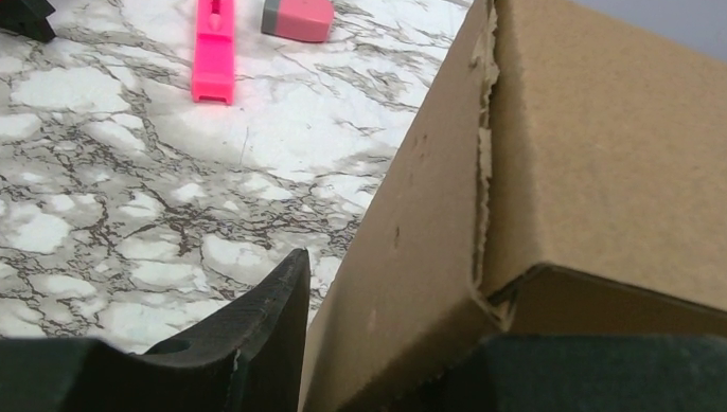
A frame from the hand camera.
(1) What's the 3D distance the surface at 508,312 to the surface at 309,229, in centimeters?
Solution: 22 cm
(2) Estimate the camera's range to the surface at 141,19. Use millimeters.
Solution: 317 mm from the camera.
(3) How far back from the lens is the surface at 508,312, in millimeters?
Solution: Maybe 42 mm.
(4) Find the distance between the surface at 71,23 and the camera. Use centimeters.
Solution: Its depth is about 30 cm.
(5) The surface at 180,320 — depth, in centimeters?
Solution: It's about 21 cm away.
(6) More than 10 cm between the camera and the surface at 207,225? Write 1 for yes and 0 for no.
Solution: 1
